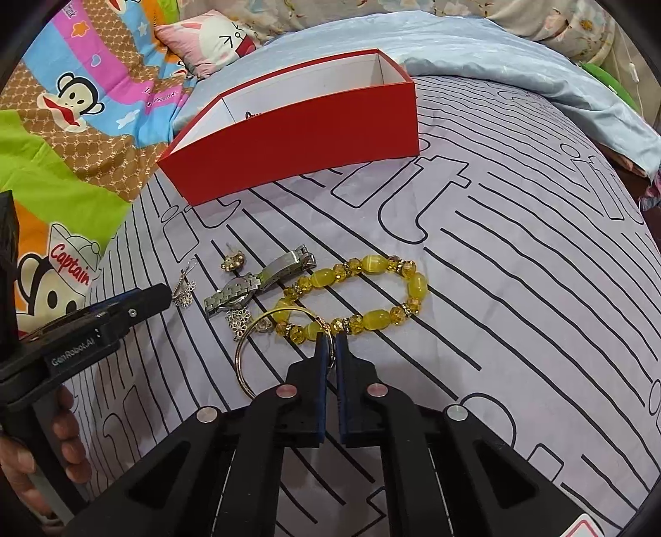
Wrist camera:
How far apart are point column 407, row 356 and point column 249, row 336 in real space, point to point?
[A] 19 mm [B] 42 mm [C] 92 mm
C
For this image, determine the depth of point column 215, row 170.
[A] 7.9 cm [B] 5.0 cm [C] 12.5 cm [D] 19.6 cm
D
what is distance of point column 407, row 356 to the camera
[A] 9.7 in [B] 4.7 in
B
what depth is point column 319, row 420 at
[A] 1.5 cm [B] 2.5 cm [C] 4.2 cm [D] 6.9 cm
D
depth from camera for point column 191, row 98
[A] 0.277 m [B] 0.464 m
B
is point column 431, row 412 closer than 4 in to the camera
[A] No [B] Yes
B
